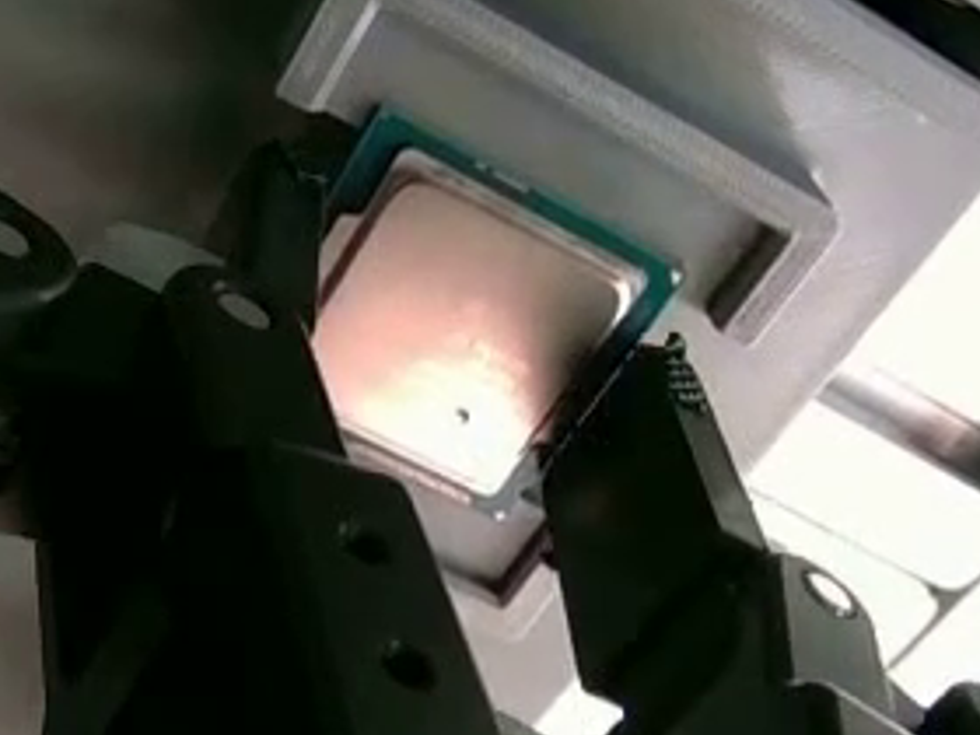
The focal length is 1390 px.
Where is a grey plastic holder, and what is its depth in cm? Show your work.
Pixel: (400, 40)
Edge pixels: (318, 15), (803, 273)
Span in the image = sqrt((803 - 318)^2 + (273 - 15)^2) = 549 px
Actual span ≈ 5.7 cm
Depth = focal length * actual span / span in the image = 1390 * 5.7 / 549 = 14.4 cm
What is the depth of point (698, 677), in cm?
12.3
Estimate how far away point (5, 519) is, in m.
0.109
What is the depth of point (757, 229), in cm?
14.6
